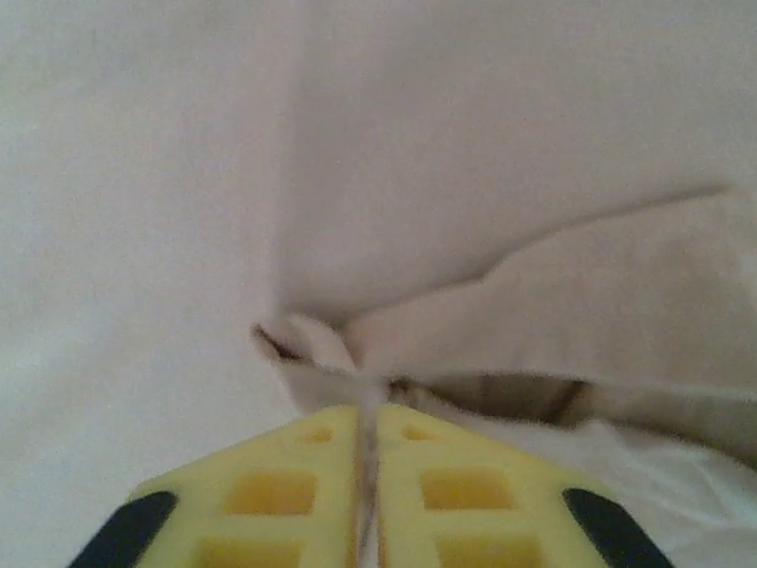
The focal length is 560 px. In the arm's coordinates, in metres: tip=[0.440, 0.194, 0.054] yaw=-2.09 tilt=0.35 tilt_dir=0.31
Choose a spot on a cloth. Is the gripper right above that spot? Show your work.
Cloth: at (369, 382)
Where the gripper would land: (395, 370)
Offset right in the picture ≈ -0.005 m
Offset up in the picture ≈ -0.003 m
Picture right, in the arm's axes = (cos(yaw), sin(yaw)) = (cos(-2.09), sin(-2.09)) = (-0.496, -0.868)
Picture up, in the arm's axes = (-sin(yaw), cos(yaw)) = (0.868, -0.496)
Move = offset right × picture right + offset up × picture up = -0.005 × (-0.496, -0.868) + (-0.003) × (0.868, -0.496) = (0.000, 0.006) m
New position = tip + move = (0.440, 0.194) + (0.000, 0.006) = (0.440, 0.200) m
Distance to move = √(0.000² + 0.006²) = 0.006 m
Lined up (within 0.02 m)? 0.006 < 0.02, so yes
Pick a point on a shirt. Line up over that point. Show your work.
Shirt: at (589, 310)
Where the gripper would land: (395, 370)
Offset right in the picture ≈ 0.037 m
Offset up in the picture ≈ 0.014 m
Picture right, in the arm's axes = (cos(yaw), sin(yaw)) = (cos(-2.09), sin(-2.09)) = (-0.496, -0.868)
Picture up, in the arm's axes = (-sin(yaw), cos(yaw)) = (0.868, -0.496)
Move = offset right × picture right + offset up × picture up = 0.037 × (-0.496, -0.868) + 0.014 × (0.868, -0.496) = (-0.006, -0.039) m
New position = tip + move = (0.440, 0.194) + (-0.006, -0.039) = (0.434, 0.155) m
Distance to move = √((-0.006)² + (-0.039)²) = 0.039 m
Lined up to begin with (within 0.02 m)? 0.039 ≥ 0.02, so no
